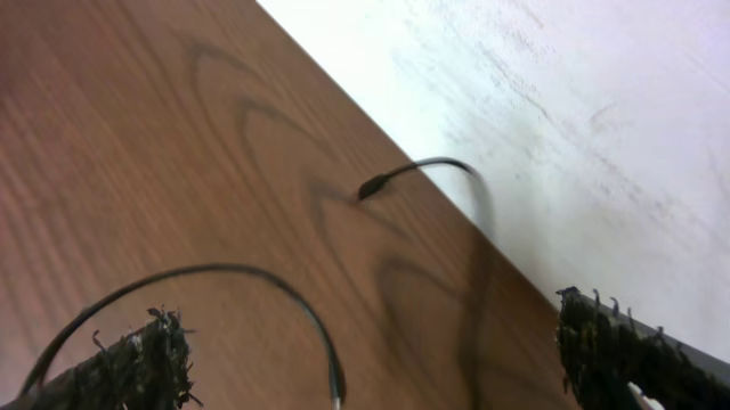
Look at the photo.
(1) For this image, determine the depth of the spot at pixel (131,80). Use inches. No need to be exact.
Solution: 13 in
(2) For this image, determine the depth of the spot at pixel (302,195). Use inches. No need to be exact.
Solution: 13 in
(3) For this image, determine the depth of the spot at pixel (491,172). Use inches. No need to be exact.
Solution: 12 in
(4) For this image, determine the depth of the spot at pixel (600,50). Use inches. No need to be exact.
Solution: 8 in
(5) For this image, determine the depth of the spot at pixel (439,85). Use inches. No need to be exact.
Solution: 12 in
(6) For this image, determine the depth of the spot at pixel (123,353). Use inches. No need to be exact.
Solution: 3 in
